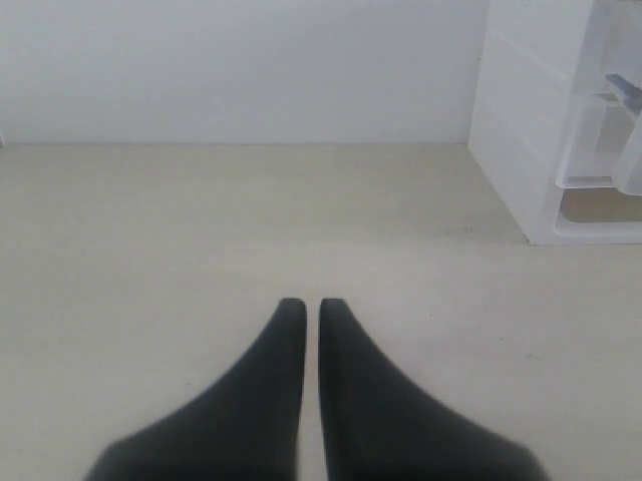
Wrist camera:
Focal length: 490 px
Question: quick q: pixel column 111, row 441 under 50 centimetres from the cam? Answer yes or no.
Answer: yes

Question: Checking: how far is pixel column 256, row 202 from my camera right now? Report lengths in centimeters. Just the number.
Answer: 52.2

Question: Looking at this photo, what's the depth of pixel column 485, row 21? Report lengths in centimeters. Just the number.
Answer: 57.6

